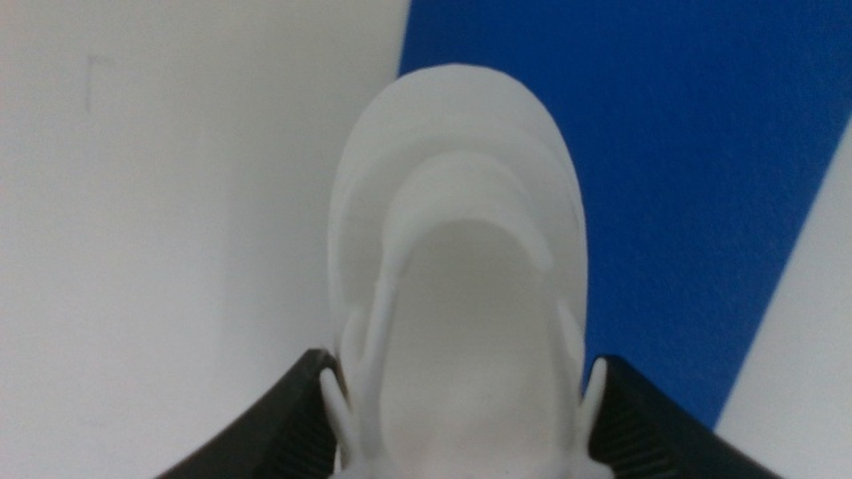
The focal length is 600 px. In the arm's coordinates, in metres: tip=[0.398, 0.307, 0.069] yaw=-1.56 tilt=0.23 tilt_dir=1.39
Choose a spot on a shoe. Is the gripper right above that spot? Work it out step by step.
Shoe: at (459, 305)
Going straight down, the gripper lands at: (465, 382)
Gap right in the image ≈ -0.003 m
Gap up in the image ≈ 0.014 m
Image right, in the arm's axes = (cos(yaw), sin(yaw)) = (cos(-1.56), sin(-1.56)) = (0.011, -1.000)
Image up, in the arm's axes = (-sin(yaw), cos(yaw)) = (1.000, 0.011)
Move = gap right × image right + gap up × image up = -0.003 × (0.011, -1.000) + 0.014 × (1.000, 0.011) = (0.014, 0.003) m
New position = tip + move = (0.398, 0.307) + (0.014, 0.003) = (0.412, 0.310) m
Length of the move = √(0.014² + 0.003²) = 0.014 m
Lined up (within 0.02 m)? 0.014 < 0.02, so yes
